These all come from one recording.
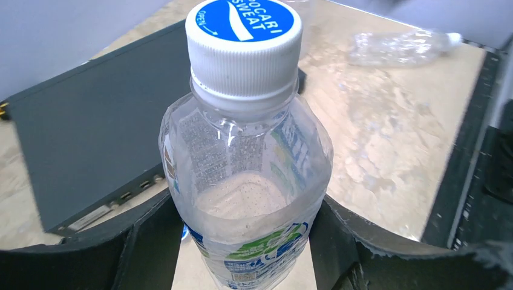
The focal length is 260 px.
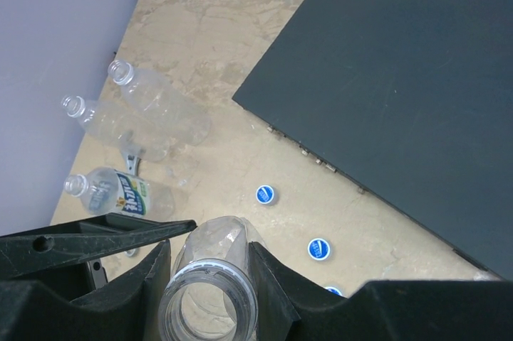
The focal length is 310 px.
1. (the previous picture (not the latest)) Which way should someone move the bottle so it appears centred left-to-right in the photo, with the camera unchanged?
Left.
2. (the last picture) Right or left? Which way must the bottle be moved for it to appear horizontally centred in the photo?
Right.
